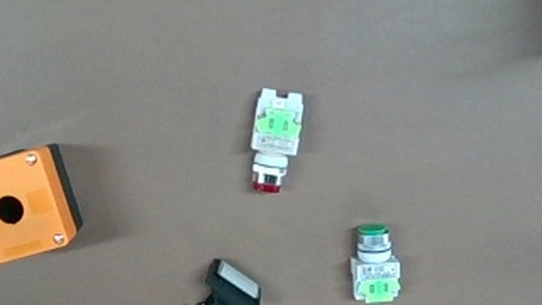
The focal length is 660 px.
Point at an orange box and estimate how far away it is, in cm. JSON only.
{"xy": [16, 199], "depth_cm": 50.5}
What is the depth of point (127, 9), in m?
0.53
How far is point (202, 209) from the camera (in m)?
0.57
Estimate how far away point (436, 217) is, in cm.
57.5
